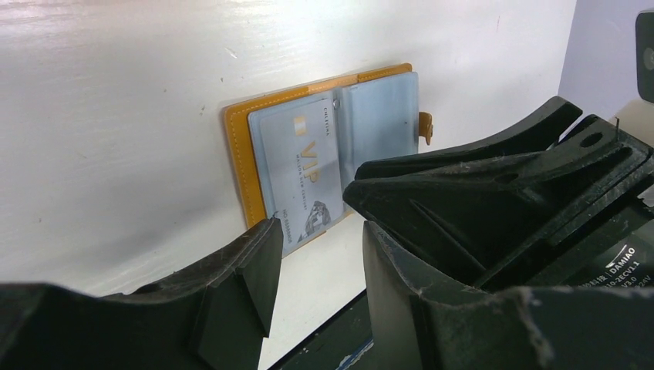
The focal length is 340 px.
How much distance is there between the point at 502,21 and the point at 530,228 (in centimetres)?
31.3

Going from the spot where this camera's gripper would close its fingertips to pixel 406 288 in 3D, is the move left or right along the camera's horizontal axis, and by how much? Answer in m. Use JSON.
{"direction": "right", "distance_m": 0.021}

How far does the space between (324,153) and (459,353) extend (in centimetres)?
18.4

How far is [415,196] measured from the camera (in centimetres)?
17.0

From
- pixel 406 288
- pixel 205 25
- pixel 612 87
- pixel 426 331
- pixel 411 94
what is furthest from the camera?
pixel 612 87

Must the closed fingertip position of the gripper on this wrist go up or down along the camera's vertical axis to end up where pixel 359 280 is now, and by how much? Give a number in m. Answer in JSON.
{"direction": "down", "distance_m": 0.067}

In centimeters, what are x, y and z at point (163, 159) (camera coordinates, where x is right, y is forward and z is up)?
(-7.9, 15.6, 1.4)

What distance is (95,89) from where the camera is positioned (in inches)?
5.15

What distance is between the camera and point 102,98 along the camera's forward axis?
0.437 feet

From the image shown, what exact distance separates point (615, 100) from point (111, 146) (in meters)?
0.740

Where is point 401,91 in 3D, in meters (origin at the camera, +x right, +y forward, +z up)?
(0.051, 0.245, 0.072)

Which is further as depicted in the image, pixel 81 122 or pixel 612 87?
pixel 612 87

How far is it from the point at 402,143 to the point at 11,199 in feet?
0.740

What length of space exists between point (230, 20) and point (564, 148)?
0.163 meters

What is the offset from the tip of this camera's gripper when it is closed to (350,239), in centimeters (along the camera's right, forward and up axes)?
(2.1, 12.8, -2.5)

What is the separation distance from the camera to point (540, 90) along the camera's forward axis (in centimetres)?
52.5

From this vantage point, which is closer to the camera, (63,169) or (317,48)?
(63,169)

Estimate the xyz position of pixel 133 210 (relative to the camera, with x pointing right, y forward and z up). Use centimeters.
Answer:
(-9.1, 15.3, -1.0)

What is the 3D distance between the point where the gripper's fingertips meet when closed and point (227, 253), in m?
0.057

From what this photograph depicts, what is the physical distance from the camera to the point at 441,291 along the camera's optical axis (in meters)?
0.071

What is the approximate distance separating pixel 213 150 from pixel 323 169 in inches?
2.99

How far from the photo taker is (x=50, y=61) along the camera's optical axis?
12.0 cm

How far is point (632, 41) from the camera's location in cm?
53.0

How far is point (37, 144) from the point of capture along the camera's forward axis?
4.84 inches

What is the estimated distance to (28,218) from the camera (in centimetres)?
12.7

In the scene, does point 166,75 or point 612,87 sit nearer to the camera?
point 166,75

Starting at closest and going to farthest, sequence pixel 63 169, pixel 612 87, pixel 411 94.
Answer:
1. pixel 63 169
2. pixel 411 94
3. pixel 612 87
